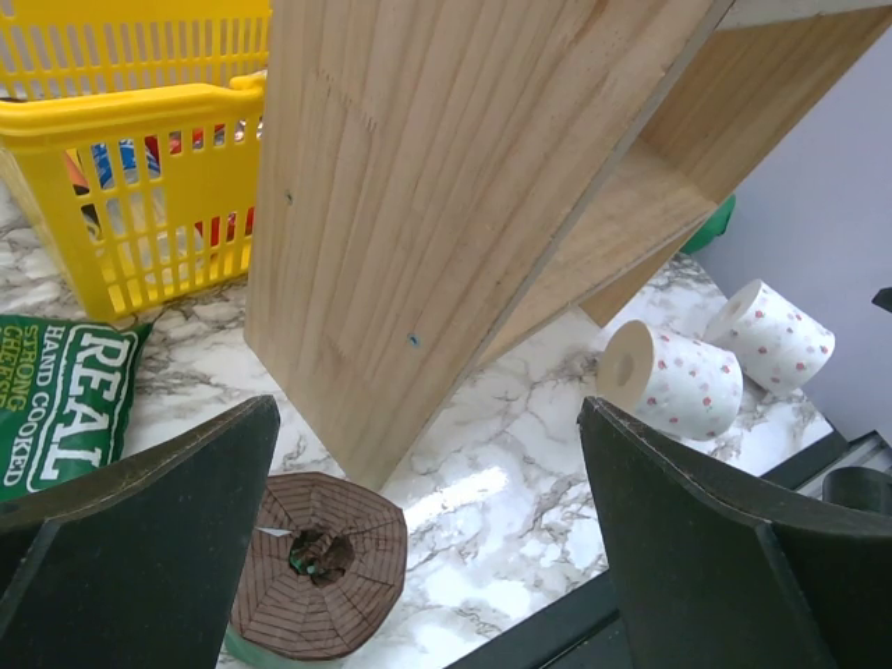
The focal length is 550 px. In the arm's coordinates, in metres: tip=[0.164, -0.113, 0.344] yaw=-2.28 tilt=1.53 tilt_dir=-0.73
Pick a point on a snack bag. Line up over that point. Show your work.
Snack bag: at (66, 372)
Spot straight below the gripper: (310, 594)
Offset right in the picture: about -0.195 m
Offset up in the picture: about 0.152 m
Picture right, in the arm's axes = (cos(yaw), sin(yaw)) = (cos(-2.28), sin(-2.28)) = (-0.651, -0.759)
Picture up, in the arm's axes = (-sin(yaw), cos(yaw)) = (0.759, -0.651)
Move = offset right * picture right + offset up * picture up = -0.195 * (-0.651, -0.759) + 0.152 * (0.759, -0.651) = (0.242, 0.049) m
Target = tip + move = (0.164, -0.113) + (0.242, 0.049) = (0.406, -0.064) m
Distance to move = sqrt(0.242^2 + 0.049^2) = 0.247 m
Lined up to begin with (within 0.02 m)? 0.247 >= 0.02, so no
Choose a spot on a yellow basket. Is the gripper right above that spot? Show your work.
Yellow basket: at (169, 209)
Spot straight below the gripper: (310, 594)
Offset right in the picture: about -0.146 m
Offset up in the picture: about 0.249 m
Picture right, in the arm's axes = (cos(yaw), sin(yaw)) = (cos(-2.28), sin(-2.28)) = (-0.651, -0.759)
Picture up, in the arm's axes = (-sin(yaw), cos(yaw)) = (0.759, -0.651)
Move = offset right * picture right + offset up * picture up = -0.146 * (-0.651, -0.759) + 0.249 * (0.759, -0.651) = (0.284, -0.051) m
Target = tip + move = (0.164, -0.113) + (0.284, -0.051) = (0.448, -0.164) m
Distance to move = sqrt(0.284^2 + (-0.051)^2) = 0.289 m
Lined up (within 0.02 m)? 0.289 >= 0.02, so no
